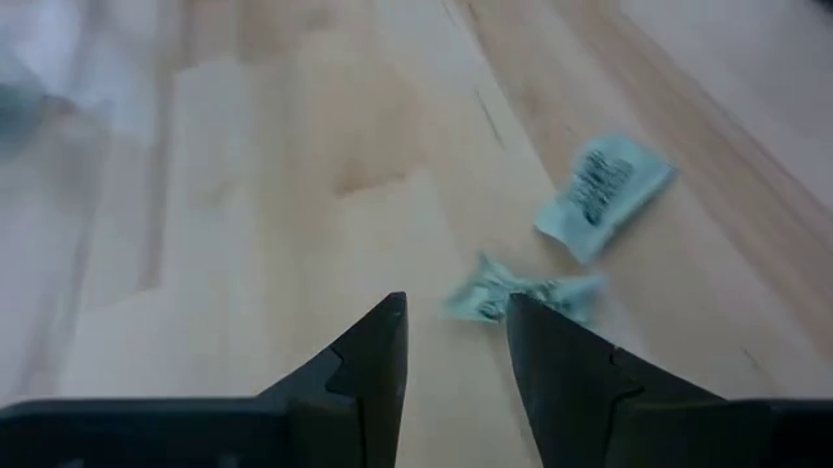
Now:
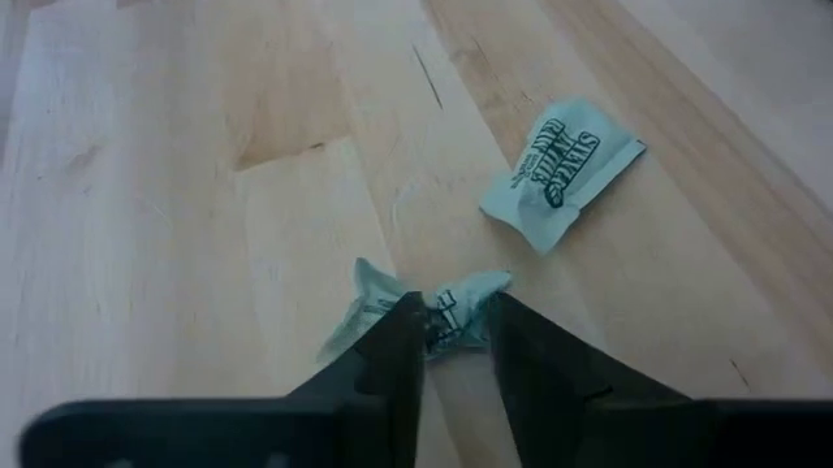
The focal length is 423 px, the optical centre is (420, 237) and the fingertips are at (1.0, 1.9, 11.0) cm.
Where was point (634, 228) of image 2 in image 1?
[662, 240]
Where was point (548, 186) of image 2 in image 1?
[588, 207]
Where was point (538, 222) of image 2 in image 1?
[580, 238]
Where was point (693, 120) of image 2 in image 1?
[717, 146]
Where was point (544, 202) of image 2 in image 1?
[585, 220]
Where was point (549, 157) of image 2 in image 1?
[590, 183]
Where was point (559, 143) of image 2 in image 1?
[598, 170]
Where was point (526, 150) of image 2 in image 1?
[570, 177]
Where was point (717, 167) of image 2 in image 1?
[737, 186]
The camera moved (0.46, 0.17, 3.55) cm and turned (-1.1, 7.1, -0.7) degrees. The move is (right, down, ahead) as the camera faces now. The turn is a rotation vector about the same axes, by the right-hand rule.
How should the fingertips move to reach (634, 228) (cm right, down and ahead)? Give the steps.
In image 1: (662, 240)
Lens distortion: small
With the camera's turn undone = (662, 240) rotated by (1.1, -7.1, 0.7) degrees = (597, 234)
Parallax in x = 597 - 634 = -37 px
Pixels from centre = 597 - 420 = 177 px
Depth = (focal length * move right - pixels from centre * move ahead) / parallax = (423 * 0.46 - 177 * 3.55) / (-37) = (194.58 - 628.35) / (-37) = -433.77 / (-37) = 11.7 cm
Right of the camera = (x - centre x) * depth / focal length = (634 - 420) * 11.7 / 423 = 5.9 cm
Down from the camera = (y - centre y) * depth / focal length = (228 - 237) * 11.7 / 423 = -0.2 cm
From the fingertips = (right, down, depth) - fingertips = (5.9, -0.2, 11.7) - (1.0, 1.9, 11.0) = (4.9, -2.1, 0.7) cm
Between the fingers? maybe
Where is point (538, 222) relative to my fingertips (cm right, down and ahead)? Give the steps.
In image 1: (580, 238)
Lens distortion: small
With the camera's turn undone = (580, 238) rotated by (1.1, -7.1, 0.7) degrees = (523, 232)
Parallax in x = 523 - 538 = -15 px
Pixels from centre = 523 - 420 = 103 px
Depth = (focal length * move right - pixels from centre * move ahead) / parallax = (423 * 0.46 - 103 * 3.55) / (-15) = (194.58 - 365.65) / (-15) = -171.07 / (-15) = 11.4 cm
Right of the camera = (x - centre x) * depth / focal length = (538 - 420) * 11.4 / 423 = 3.2 cm
Down from the camera = (y - centre y) * depth / focal length = (222 - 237) * 11.4 / 423 = -0.4 cm
From the fingertips = (right, down, depth) - fingertips = (3.2, -0.4, 11.4) - (1.0, 1.9, 11.0) = (2.2, -2.3, 0.4) cm
Between the fingers? no
